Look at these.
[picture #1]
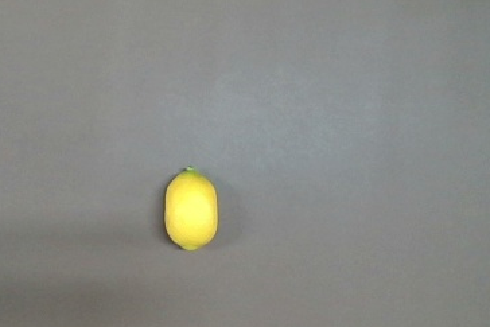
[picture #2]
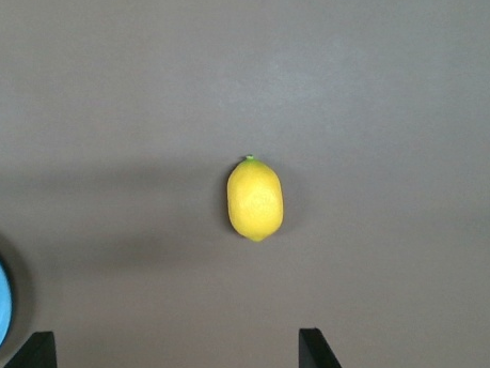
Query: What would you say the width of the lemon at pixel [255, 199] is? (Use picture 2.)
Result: It measures about 0.060 m.
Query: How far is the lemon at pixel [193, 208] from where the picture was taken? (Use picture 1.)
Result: The lemon at pixel [193, 208] sits about 0.559 m away.
